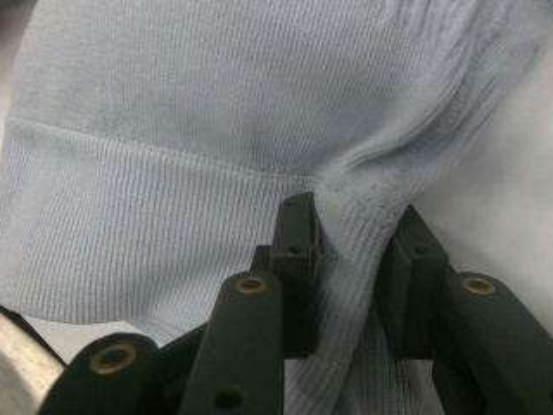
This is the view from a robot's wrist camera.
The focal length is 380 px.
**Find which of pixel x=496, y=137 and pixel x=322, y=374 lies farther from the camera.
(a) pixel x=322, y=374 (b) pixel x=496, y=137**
b

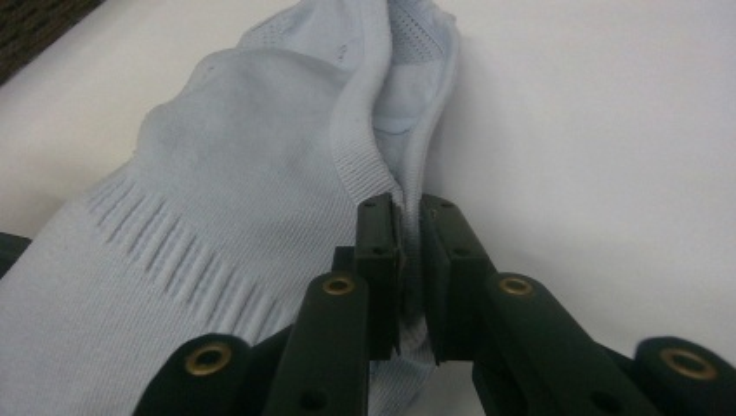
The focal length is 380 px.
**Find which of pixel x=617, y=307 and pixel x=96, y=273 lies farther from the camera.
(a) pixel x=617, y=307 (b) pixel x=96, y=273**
a

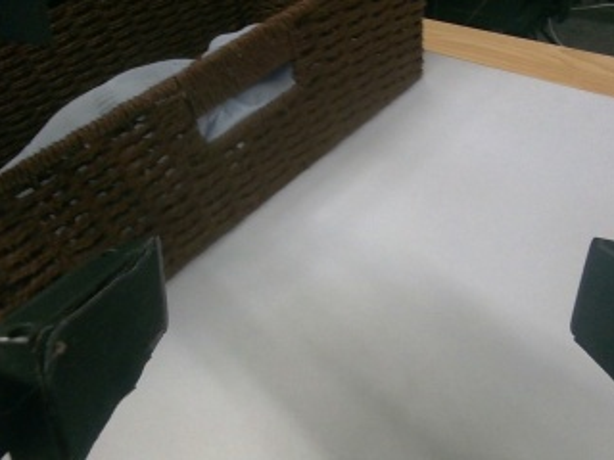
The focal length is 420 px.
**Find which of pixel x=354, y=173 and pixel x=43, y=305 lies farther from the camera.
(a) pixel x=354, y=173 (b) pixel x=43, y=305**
a

